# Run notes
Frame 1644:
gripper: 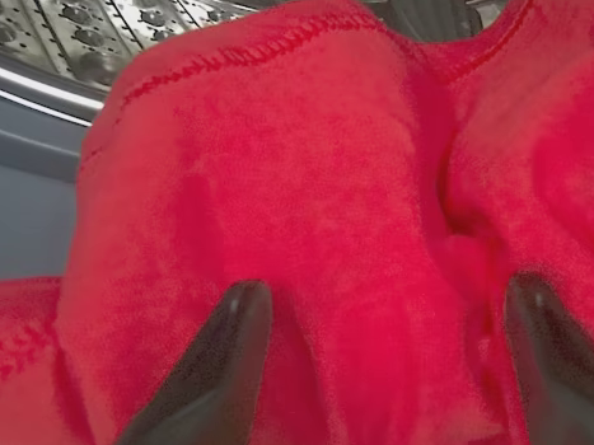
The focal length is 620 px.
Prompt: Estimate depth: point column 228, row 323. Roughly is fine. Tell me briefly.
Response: 95 millimetres from the camera.

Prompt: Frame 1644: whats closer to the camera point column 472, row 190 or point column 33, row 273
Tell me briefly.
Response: point column 472, row 190

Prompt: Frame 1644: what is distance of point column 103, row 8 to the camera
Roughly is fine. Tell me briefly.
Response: Depth: 376 millimetres.

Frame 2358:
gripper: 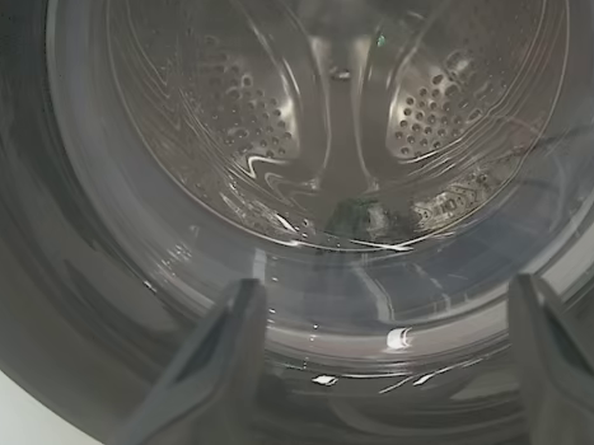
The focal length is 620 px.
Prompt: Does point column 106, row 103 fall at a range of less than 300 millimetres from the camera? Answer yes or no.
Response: No.

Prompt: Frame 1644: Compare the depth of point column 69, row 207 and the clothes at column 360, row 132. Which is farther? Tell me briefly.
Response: Point column 69, row 207 lies farther out.

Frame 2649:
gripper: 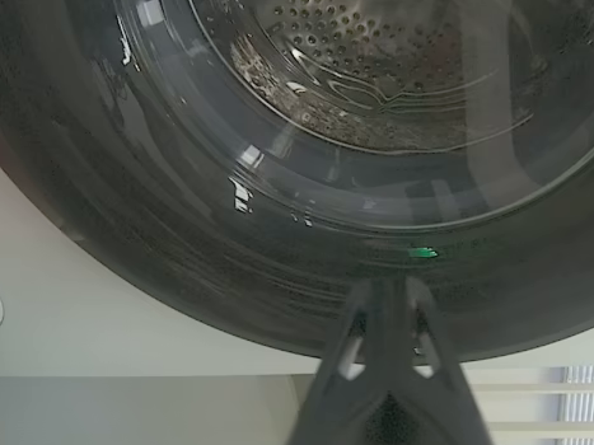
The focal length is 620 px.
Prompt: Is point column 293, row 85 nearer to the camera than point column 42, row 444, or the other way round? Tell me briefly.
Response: It looks like point column 293, row 85 is nearer.

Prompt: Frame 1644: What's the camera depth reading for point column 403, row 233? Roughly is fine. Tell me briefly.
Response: Depth: 111 millimetres.

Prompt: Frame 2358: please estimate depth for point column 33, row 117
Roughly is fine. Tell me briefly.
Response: About 347 millimetres from the camera.

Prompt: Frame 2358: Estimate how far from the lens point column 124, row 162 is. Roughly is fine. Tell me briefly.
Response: Approximately 385 millimetres.

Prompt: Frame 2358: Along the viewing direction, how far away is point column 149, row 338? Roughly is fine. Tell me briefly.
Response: Roughly 390 millimetres from the viewpoint.

